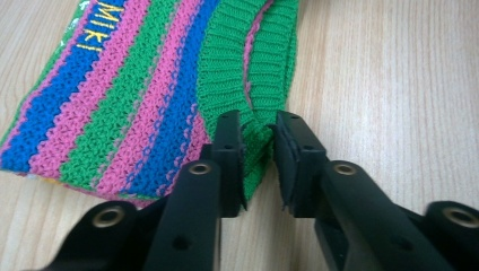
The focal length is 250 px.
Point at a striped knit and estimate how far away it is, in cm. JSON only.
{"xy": [113, 102], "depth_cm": 11.7}
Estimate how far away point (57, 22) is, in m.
0.183
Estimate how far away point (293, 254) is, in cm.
10.1
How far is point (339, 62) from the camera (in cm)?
12.8
